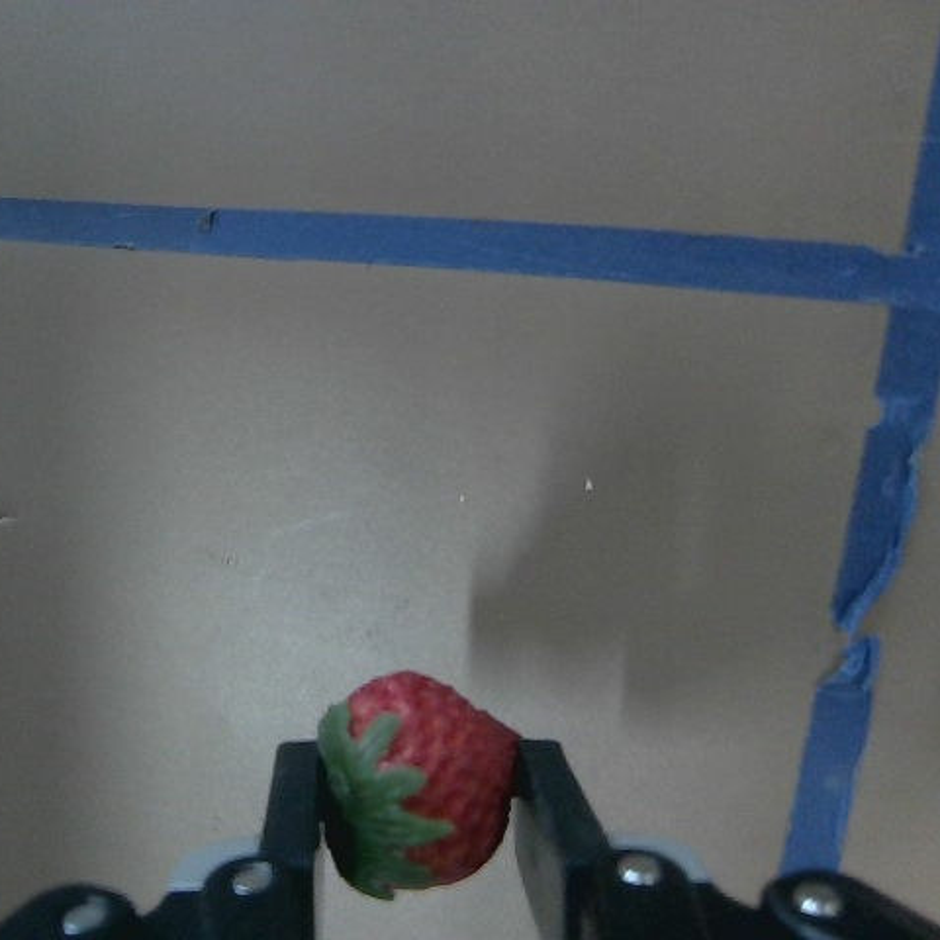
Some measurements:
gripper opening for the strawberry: 2.9 centimeters
